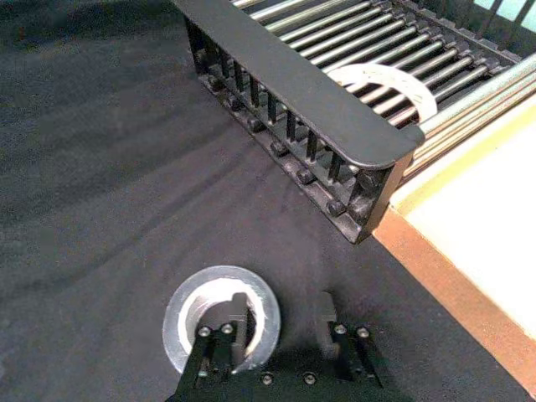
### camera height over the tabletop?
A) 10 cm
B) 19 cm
B

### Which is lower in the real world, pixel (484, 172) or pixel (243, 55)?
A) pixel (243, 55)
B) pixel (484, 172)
B

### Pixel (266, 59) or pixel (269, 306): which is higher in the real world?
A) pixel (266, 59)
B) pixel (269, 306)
A

